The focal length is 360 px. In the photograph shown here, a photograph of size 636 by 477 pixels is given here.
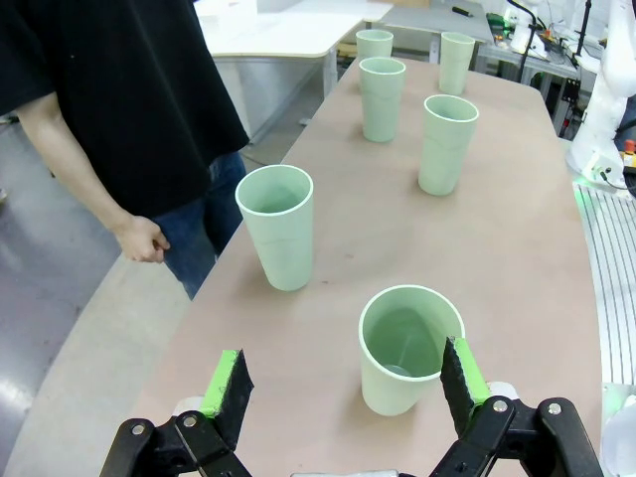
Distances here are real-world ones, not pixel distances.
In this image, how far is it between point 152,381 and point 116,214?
0.310 m

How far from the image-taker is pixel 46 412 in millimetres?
1189

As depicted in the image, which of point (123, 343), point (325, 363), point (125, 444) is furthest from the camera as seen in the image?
point (123, 343)

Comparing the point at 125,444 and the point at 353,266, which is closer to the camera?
the point at 125,444

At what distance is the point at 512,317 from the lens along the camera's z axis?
45.1cm

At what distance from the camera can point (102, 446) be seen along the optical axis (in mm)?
1124

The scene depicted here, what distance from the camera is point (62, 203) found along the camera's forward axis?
2.147m

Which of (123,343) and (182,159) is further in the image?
(123,343)

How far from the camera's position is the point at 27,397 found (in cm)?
122.9

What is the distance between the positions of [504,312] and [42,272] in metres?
2.349

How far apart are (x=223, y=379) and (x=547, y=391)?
44.2 centimetres

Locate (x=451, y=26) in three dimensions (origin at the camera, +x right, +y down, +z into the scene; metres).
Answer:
(0.746, -1.252, 1.699)

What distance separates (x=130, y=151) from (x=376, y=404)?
54.4 cm

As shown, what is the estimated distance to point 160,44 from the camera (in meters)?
0.504

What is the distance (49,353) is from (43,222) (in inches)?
44.83

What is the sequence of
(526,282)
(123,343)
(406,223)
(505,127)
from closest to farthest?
(526,282) < (406,223) < (505,127) < (123,343)

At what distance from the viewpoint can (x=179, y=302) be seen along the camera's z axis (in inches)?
62.23

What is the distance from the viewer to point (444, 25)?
5.598 ft

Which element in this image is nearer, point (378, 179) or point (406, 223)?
point (406, 223)

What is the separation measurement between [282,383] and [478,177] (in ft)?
1.687

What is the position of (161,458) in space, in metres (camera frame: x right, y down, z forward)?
(-0.045, 0.060, 0.083)

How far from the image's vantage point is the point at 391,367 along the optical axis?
15.99 inches

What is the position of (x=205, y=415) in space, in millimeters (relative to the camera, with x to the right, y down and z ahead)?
(-34, 50, 94)
